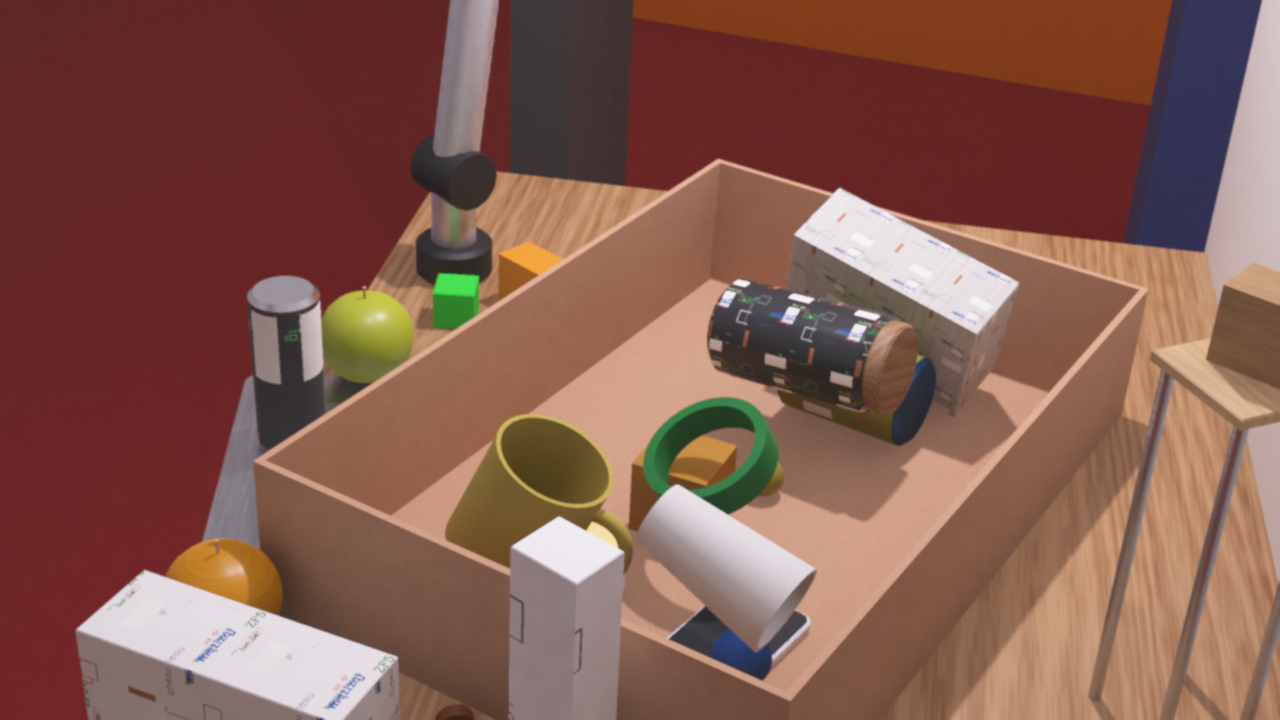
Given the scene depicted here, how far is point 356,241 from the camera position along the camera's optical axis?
3.442m

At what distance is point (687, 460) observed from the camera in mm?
1315

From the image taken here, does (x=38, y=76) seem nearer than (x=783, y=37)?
Yes

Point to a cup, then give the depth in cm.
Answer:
(726, 565), 113.1 cm

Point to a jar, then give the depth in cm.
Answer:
[812,347], 135.9 cm

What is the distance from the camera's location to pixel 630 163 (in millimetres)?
3801

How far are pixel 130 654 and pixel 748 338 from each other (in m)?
0.525

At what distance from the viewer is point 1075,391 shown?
1.349m

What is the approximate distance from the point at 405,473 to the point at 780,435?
0.310m

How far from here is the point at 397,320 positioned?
1.473 metres

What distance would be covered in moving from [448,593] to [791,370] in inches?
14.25

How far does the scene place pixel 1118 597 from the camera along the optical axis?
115.8 cm

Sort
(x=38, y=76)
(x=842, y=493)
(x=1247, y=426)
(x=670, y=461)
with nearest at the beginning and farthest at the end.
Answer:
(x=1247, y=426) < (x=670, y=461) < (x=842, y=493) < (x=38, y=76)

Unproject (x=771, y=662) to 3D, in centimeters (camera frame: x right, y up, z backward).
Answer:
(8.5, -19.5, -117.0)

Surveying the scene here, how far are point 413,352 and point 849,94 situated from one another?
2.784 meters

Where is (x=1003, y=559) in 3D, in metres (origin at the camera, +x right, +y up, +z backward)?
(0.265, -0.145, -1.322)

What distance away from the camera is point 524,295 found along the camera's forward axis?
1.404 meters

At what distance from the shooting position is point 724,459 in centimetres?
131.9

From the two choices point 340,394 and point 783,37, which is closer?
point 340,394
